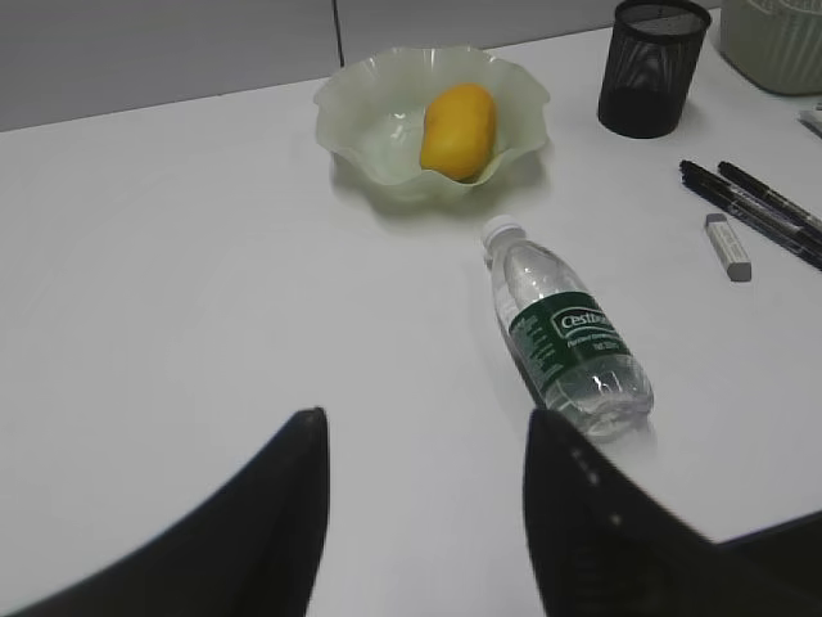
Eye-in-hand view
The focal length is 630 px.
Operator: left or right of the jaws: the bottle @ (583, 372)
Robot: right
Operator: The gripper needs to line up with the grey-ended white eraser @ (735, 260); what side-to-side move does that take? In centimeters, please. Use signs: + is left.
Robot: -23.2
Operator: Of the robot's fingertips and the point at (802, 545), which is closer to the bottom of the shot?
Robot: the point at (802, 545)
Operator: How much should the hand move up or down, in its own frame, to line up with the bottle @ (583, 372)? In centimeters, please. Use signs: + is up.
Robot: -9.9
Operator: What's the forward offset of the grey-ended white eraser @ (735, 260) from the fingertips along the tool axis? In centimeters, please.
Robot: 34.3
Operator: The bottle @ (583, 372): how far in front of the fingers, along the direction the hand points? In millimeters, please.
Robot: 219
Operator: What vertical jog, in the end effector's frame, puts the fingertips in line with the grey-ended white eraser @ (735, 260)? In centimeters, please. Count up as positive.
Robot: -7.4
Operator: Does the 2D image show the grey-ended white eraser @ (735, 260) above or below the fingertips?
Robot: above
